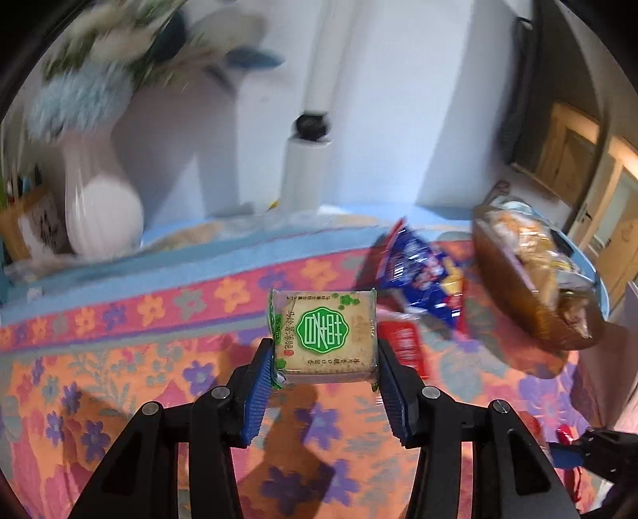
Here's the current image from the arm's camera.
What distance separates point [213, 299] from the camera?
roughly 19.1 cm

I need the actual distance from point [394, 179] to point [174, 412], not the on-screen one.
roughly 42.1 cm

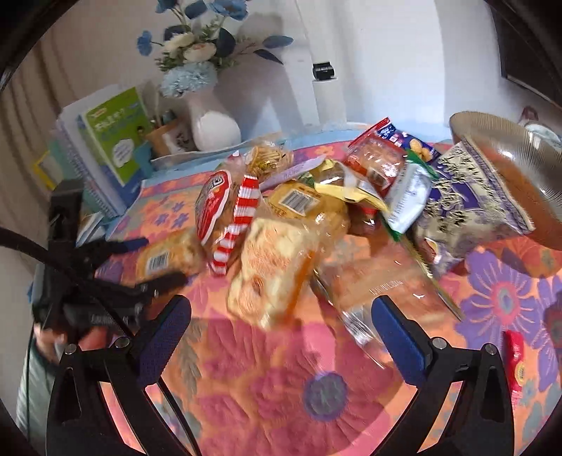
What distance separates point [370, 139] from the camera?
roughly 21.0 cm

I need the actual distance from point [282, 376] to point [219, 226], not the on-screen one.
roughly 13.0 cm

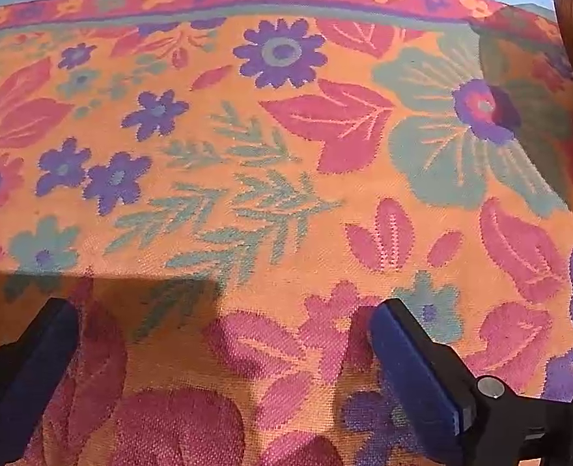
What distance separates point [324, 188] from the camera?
roughly 15.1 cm

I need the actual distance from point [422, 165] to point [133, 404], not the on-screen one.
roughly 14.0 cm

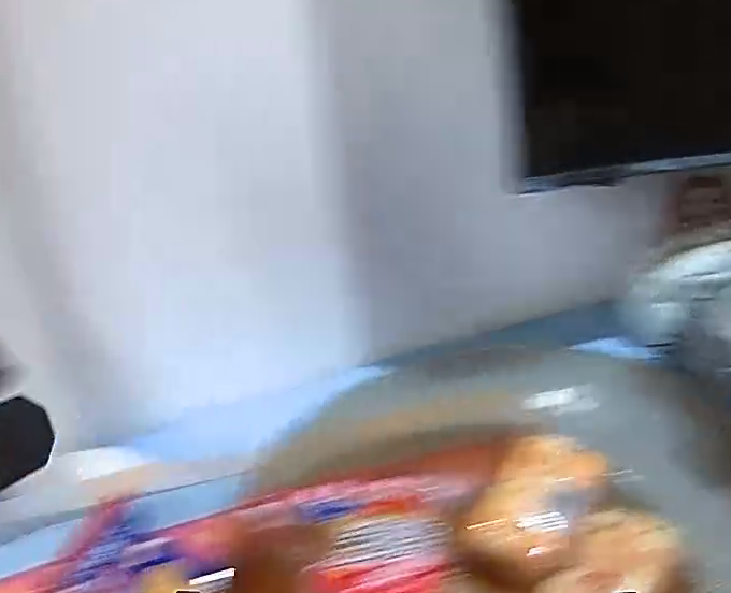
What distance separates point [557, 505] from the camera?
roughly 30.6 cm

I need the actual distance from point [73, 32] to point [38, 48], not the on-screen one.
roughly 2.5 cm

